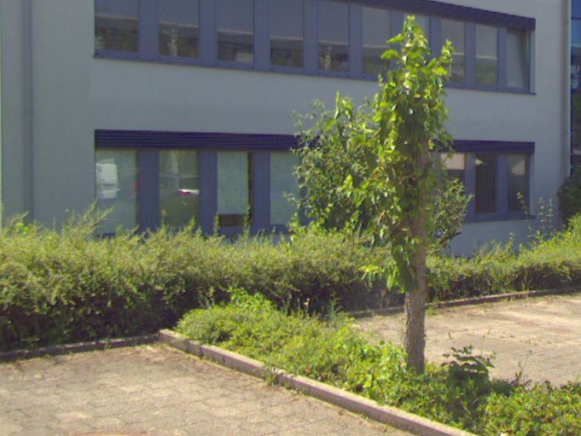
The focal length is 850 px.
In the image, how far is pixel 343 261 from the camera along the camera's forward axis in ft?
28.7

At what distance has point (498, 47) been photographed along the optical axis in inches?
849

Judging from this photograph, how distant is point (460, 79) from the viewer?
22.8m

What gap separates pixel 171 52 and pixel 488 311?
942 centimetres

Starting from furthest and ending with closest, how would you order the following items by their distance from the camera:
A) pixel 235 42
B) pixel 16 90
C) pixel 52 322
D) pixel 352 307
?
pixel 235 42, pixel 16 90, pixel 352 307, pixel 52 322

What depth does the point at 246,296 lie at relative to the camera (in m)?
7.42

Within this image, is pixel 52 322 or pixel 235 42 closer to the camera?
pixel 52 322

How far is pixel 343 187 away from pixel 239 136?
461 inches

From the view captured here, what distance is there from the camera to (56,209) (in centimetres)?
1498

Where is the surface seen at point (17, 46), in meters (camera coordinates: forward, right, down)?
(14.40, -4.49, -2.74)

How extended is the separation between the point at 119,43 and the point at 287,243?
8.34m

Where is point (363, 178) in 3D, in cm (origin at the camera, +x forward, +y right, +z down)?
(555, 49, -25)

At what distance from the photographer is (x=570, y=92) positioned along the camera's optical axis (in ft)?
74.7

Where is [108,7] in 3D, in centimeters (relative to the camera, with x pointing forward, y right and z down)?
(1555, -326, -369)

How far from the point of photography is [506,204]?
71.7 feet

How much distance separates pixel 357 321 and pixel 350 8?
459 inches

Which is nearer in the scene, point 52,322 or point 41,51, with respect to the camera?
point 52,322

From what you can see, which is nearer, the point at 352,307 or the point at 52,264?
the point at 52,264

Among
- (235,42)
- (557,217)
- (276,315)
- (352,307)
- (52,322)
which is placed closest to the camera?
(52,322)

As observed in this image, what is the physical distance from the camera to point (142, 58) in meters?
15.7

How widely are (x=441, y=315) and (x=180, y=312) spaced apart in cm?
274

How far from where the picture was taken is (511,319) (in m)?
8.57

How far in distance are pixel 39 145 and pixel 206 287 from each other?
8096 mm
